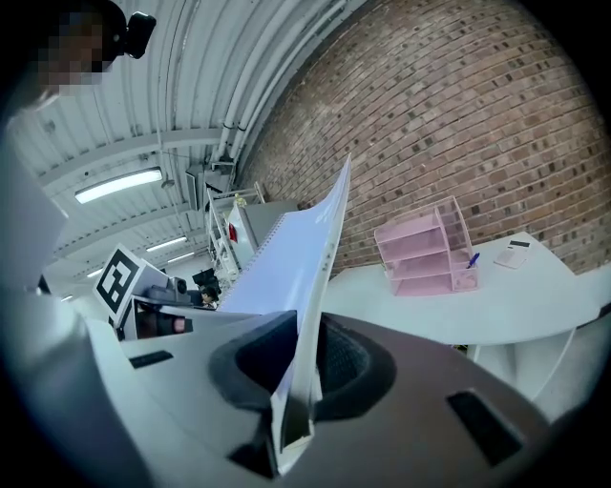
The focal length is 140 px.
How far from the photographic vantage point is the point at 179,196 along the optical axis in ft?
7.30

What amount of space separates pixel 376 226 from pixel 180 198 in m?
3.38

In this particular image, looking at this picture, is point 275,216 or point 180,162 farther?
point 180,162

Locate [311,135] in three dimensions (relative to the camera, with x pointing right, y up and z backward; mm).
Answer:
(51, 834, -985)

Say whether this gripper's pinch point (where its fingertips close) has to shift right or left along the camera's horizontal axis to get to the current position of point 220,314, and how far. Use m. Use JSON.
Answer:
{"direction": "left", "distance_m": 0.068}

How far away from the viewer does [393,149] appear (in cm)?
64.6

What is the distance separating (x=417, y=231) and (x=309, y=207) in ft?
3.15

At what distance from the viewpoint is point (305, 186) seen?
1204 millimetres

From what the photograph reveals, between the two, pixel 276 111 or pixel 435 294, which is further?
pixel 276 111

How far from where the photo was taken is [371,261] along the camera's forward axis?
975 millimetres

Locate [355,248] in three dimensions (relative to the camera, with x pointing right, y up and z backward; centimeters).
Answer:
(37.8, -5.1, -104.6)

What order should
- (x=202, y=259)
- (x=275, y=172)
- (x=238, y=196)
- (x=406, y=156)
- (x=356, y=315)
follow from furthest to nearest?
(x=202, y=259)
(x=275, y=172)
(x=238, y=196)
(x=406, y=156)
(x=356, y=315)

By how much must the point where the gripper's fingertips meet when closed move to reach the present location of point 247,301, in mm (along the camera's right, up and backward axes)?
(-59, -17, -46)

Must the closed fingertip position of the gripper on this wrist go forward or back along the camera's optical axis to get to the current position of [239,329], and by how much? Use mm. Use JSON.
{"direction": "back", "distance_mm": 35}

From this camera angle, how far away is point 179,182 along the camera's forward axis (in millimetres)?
1903

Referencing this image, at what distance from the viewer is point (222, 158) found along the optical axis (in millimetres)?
1643

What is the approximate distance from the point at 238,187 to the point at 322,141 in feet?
6.12

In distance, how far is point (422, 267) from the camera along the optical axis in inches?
16.29

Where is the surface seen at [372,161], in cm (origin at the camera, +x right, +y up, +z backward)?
(40.7, 48.3, -75.7)

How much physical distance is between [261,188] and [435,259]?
1.85 meters

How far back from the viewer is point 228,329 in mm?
70

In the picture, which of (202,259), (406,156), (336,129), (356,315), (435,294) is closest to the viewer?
(435,294)

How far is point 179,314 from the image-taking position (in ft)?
0.28

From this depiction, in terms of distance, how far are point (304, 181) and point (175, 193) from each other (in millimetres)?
2605

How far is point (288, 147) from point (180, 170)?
1.88 m

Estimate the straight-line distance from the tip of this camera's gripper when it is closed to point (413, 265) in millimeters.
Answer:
515

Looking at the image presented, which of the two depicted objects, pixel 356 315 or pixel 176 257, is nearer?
pixel 356 315
